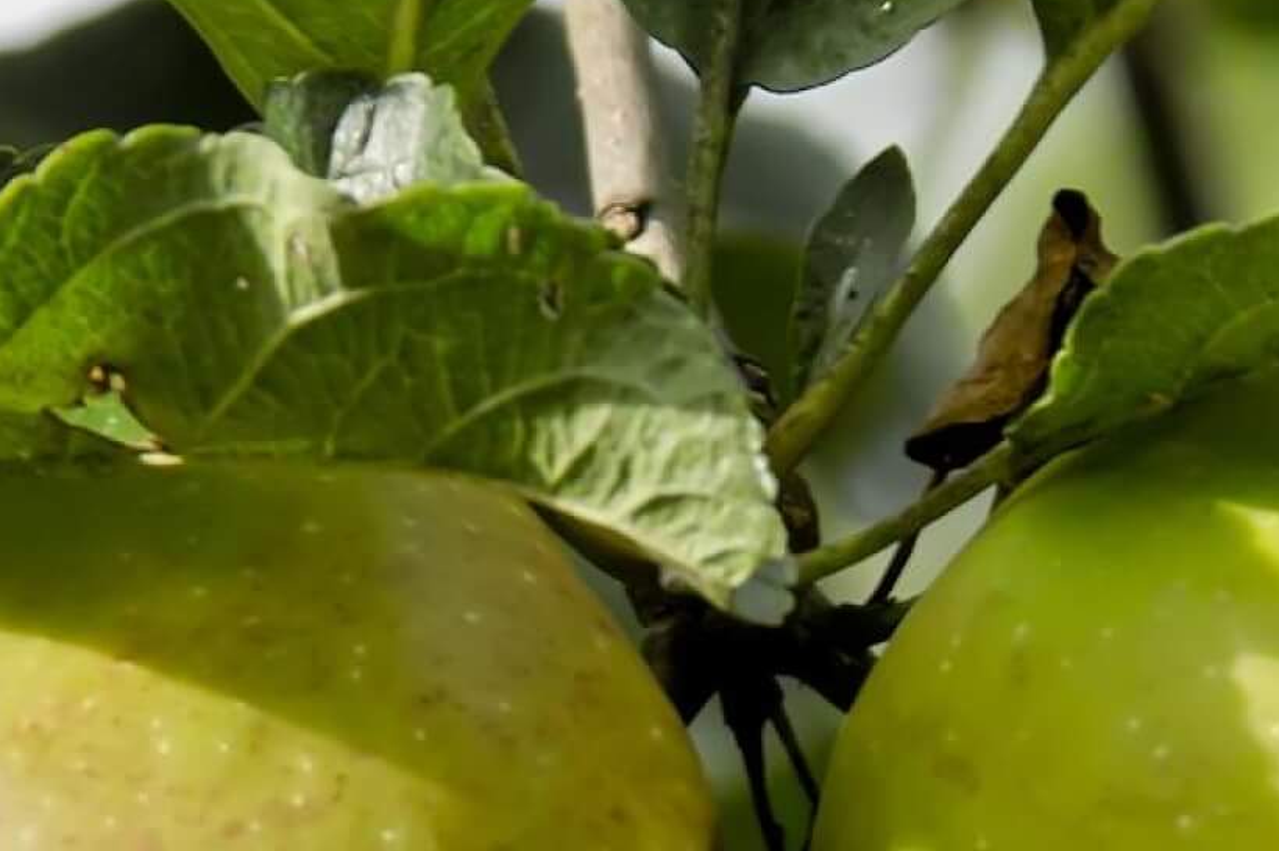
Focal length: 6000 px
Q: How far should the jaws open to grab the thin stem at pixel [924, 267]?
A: about 0.2 cm
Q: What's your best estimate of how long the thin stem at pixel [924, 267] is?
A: about 3.3 cm
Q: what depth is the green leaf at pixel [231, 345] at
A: about 33.6 cm
